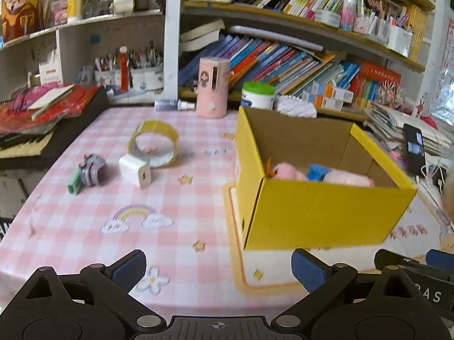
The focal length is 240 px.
width of the pink cylinder holder? Measure in cm. Just the number. 8
What's the range from the camera to the yellow tape roll? Measure in cm. Just the number. 50
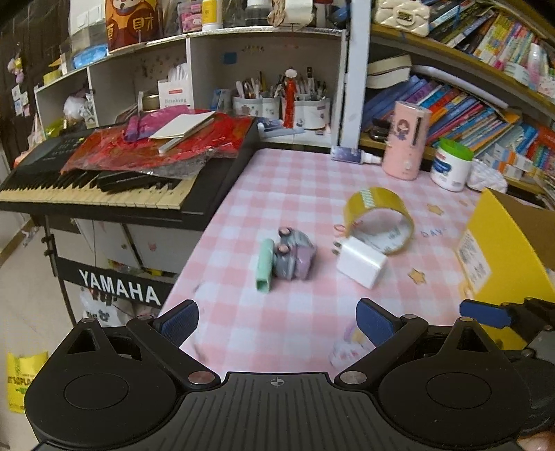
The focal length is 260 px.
width of the white charger? Measure in cm. Just the number. 5
What's the range from the camera to the white charger? Measure in cm. Just the number. 27
